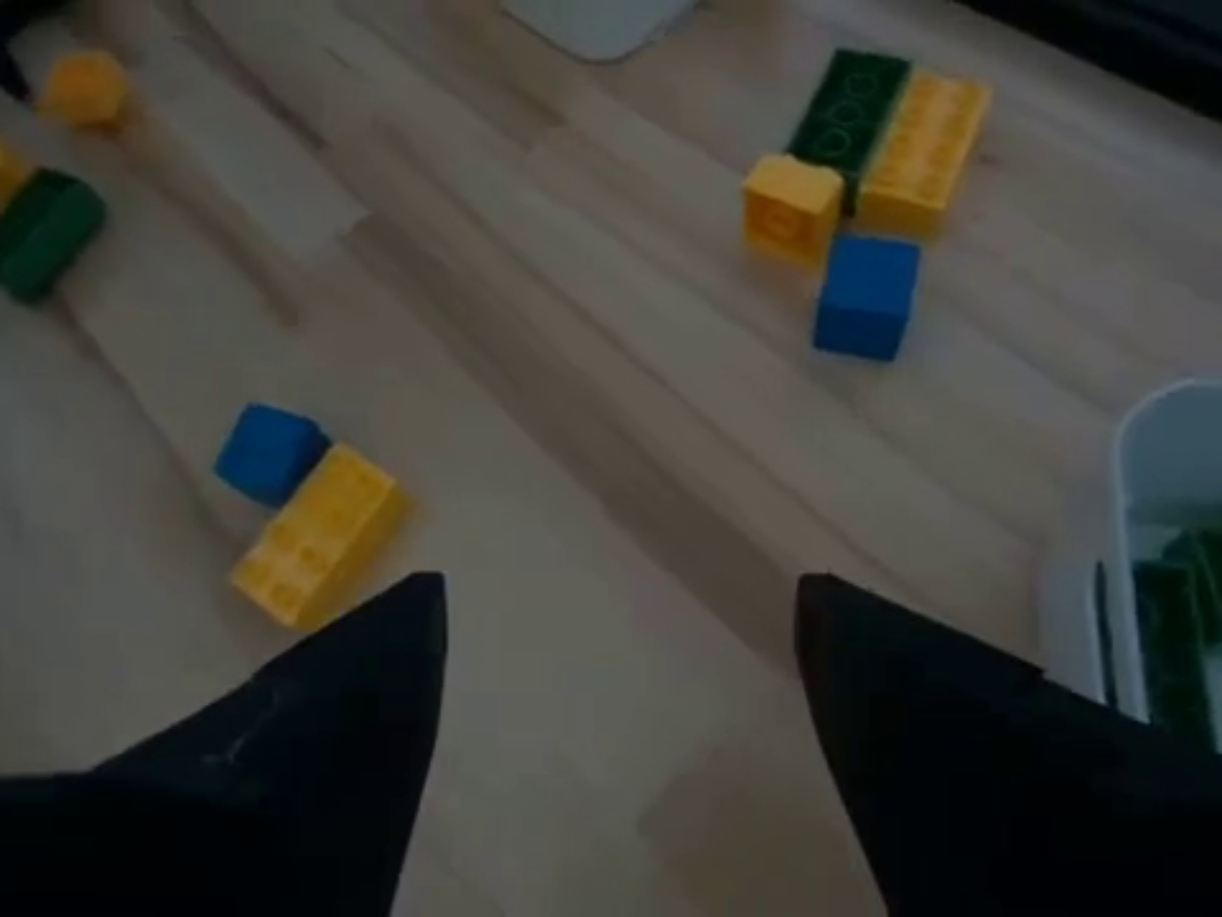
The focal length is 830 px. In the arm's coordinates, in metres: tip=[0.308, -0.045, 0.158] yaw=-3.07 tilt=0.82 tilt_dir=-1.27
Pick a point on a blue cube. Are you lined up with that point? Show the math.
Blue cube: at (861, 319)
Spot straight below the gripper: (710, 742)
Gap right in the picture ≈ 0.063 m
Gap up in the picture ≈ 0.135 m
Picture right, in the arm's axes = (cos(yaw), sin(yaw)) = (cos(-3.07), sin(-3.07)) = (-0.997, -0.072)
Picture up, in the arm's axes = (-sin(yaw), cos(yaw)) = (0.072, -0.997)
Move = gap right * picture right + gap up * picture up = 0.063 * (-0.997, -0.072) + 0.135 * (0.072, -0.997) = (-0.053, -0.139) m
New position = tip + move = (0.308, -0.045) + (-0.053, -0.139) = (0.255, -0.184) m
Distance to move = sqrt((-0.053)^2 + (-0.139)^2) = 0.149 m
Lined up (within 0.02 m)? 0.149 >= 0.02, so no
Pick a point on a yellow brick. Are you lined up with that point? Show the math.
Yellow brick: at (793, 189)
Spot straight below the gripper: (710, 742)
Gap right in the picture ≈ 0.047 m
Gap up in the picture ≈ 0.189 m
Picture right, in the arm's axes = (cos(yaw), sin(yaw)) = (cos(-3.07), sin(-3.07)) = (-0.997, -0.072)
Picture up, in the arm's axes = (-sin(yaw), cos(yaw)) = (0.072, -0.997)
Move = gap right * picture right + gap up * picture up = 0.047 * (-0.997, -0.072) + 0.189 * (0.072, -0.997) = (-0.033, -0.192) m
New position = tip + move = (0.308, -0.045) + (-0.033, -0.192) = (0.275, -0.237) m
Distance to move = sqrt((-0.033)^2 + (-0.192)^2) = 0.195 m
Lined up (within 0.02 m)? 0.195 >= 0.02, so no
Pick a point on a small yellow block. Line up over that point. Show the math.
Small yellow block: at (334, 523)
Spot straight below the gripper: (710, 742)
Gap right in the picture ≈ -0.125 m
Gap up in the picture ≈ 0.075 m
Picture right, in the arm's axes = (cos(yaw), sin(yaw)) = (cos(-3.07), sin(-3.07)) = (-0.997, -0.072)
Picture up, in the arm's axes = (-sin(yaw), cos(yaw)) = (0.072, -0.997)
Move = gap right * picture right + gap up * picture up = -0.125 * (-0.997, -0.072) + 0.075 * (0.072, -0.997) = (0.130, -0.066) m
New position = tip + move = (0.308, -0.045) + (0.130, -0.066) = (0.438, -0.111) m
Distance to move = sqrt(0.130^2 + (-0.066)^2) = 0.146 m
Lined up before moving (within 0.02 m)? 0.146 >= 0.02, so no
